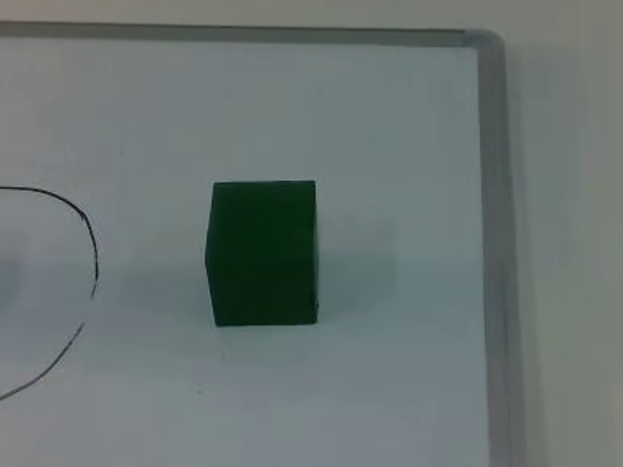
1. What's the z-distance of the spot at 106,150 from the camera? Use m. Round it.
0.57 m.
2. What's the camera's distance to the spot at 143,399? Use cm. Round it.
45 cm.
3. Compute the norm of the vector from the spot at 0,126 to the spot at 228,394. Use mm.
242 mm.
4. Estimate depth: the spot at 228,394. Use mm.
444 mm.
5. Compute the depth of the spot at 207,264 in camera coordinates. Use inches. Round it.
17 in.
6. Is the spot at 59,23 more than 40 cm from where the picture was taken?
Yes.
